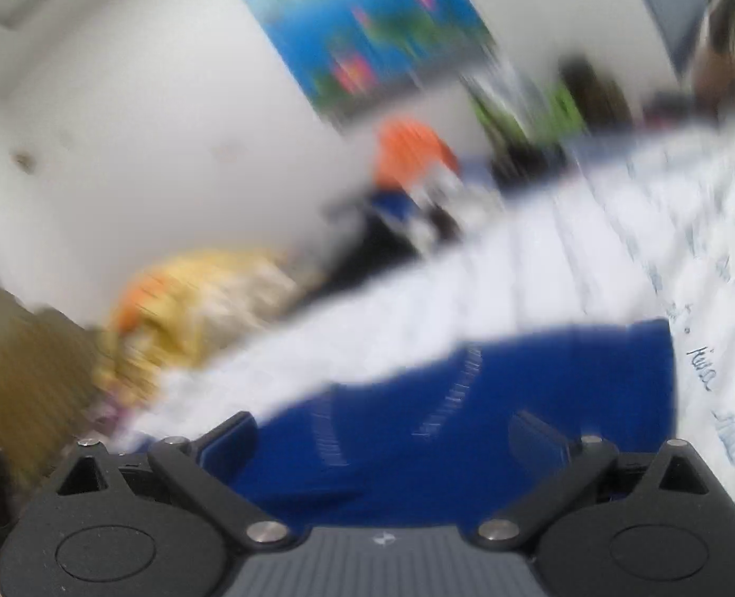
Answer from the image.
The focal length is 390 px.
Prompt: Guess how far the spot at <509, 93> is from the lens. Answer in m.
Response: 1.997 m.

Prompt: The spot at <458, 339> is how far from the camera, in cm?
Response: 38.0 cm.

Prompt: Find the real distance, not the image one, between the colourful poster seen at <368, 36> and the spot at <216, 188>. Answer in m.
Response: 1.283 m.

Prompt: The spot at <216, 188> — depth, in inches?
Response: 84.1 in.

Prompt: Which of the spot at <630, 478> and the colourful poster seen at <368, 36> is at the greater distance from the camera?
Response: The colourful poster seen at <368, 36>.

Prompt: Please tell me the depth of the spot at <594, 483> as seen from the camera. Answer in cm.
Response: 6.4 cm.

